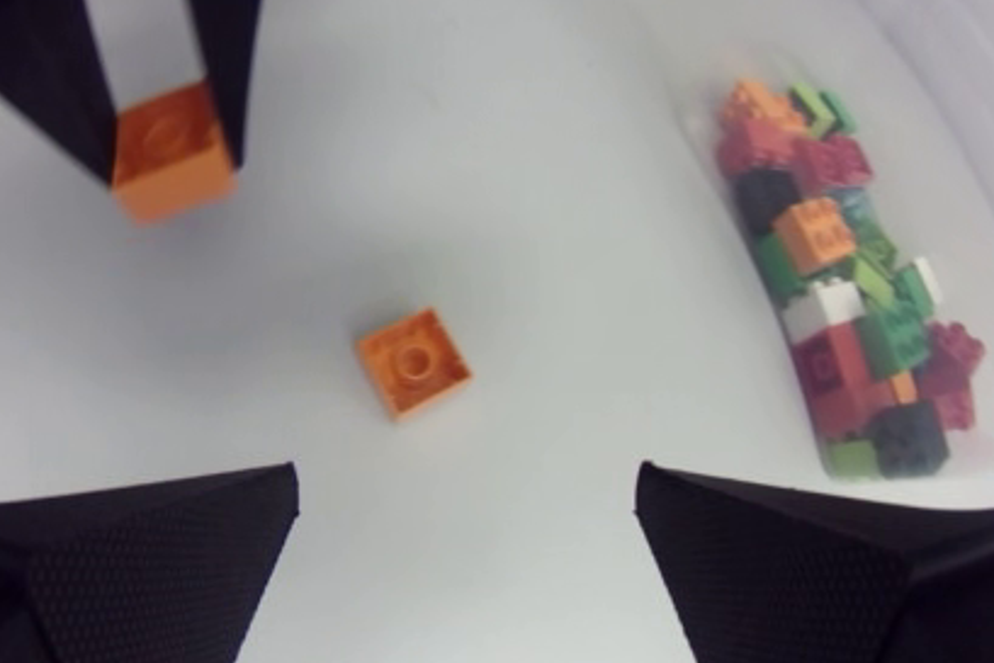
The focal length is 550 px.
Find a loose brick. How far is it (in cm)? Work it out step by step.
Position in the image: (416, 363)
Endpoints: (390, 324), (432, 398)
Size in pixels = √((432 - 390)² + (398 - 324)²) = 85 px
Real size ≈ 3.2 cm
Distance from the camera = focal length × real size / size in pixels = 550 × 3.2 / 85 = 20.7 cm
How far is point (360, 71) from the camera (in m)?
0.266
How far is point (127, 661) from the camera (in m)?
0.047
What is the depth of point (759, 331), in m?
0.256
